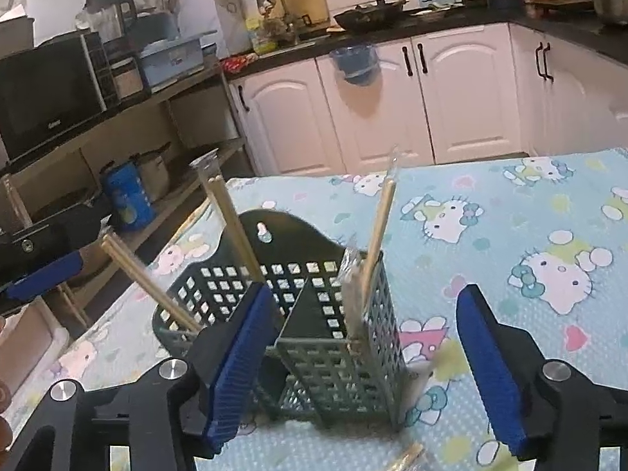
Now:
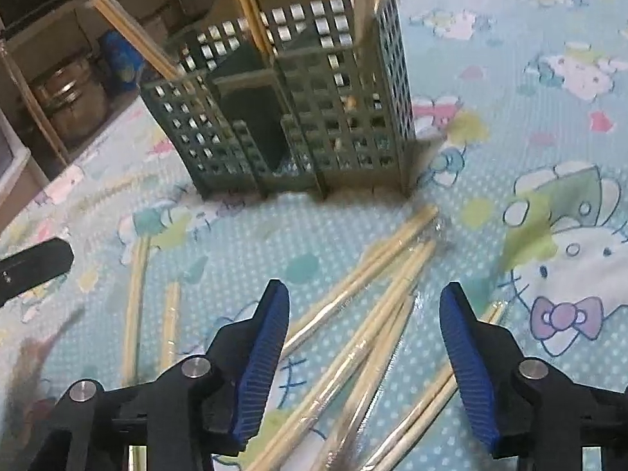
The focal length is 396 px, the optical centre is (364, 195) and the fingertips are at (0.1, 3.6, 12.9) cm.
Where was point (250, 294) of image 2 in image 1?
out of view
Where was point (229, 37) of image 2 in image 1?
[231, 278]
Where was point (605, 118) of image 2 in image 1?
[580, 331]
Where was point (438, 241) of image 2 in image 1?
out of view
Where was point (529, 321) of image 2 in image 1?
out of view
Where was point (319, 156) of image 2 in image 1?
[320, 401]
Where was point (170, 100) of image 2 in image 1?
[183, 341]
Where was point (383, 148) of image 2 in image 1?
[374, 400]
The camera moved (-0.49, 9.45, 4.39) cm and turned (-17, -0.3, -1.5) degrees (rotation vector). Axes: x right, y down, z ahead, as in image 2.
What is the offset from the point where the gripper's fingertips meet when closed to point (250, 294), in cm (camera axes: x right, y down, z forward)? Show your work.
In image 1: out of view, so can't triangulate
Depth ≈ 22.3 cm
Right of the camera ≈ -6.8 cm
Down from the camera ≈ 5.9 cm
From the fingertips = (right, down, depth) − fingertips = (-6.8, 5.9, 22.3) − (0.1, 3.6, 12.9) = (-6.9, 2.3, 9.4) cm
Is that point where the fingertips would close? no
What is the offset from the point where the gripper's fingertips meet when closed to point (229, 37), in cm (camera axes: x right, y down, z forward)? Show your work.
In image 1: (231, 278)
Lens distortion: too large to triangulate
Depth ≈ 27.7 cm
Right of the camera ≈ -10.5 cm
Down from the camera ≈ -12.2 cm
From the fingertips = (right, down, depth) − fingertips = (-10.5, -12.2, 27.7) − (0.1, 3.6, 12.9) = (-10.6, -15.8, 14.8) cm
Is that point where the fingertips would close? no
